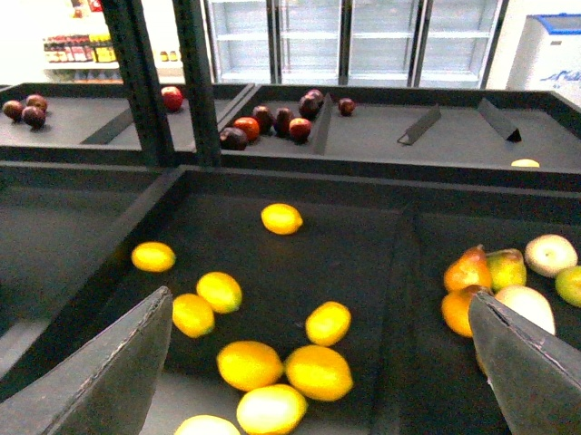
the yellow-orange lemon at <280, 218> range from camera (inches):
31
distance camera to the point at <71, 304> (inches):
22
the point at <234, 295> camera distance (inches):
24
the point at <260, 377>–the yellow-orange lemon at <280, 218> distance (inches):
15
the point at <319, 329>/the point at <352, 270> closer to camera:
point at <319, 329>
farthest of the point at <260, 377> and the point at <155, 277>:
point at <155, 277>
